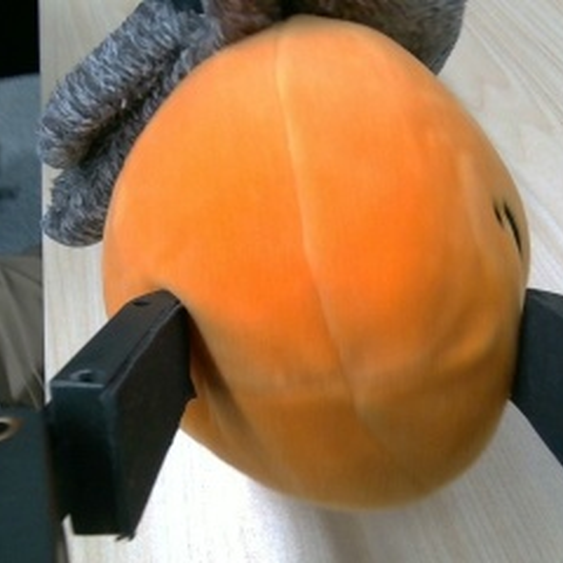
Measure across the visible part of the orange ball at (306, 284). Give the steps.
Physical size ≈ 6.9 cm
Edges: (190, 363), (498, 156)
Size in pixels = √((498 − 190)² + (363 − 156)²) = 371 px
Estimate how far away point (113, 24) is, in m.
0.362
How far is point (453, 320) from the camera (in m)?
0.086
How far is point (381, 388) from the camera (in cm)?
8.5
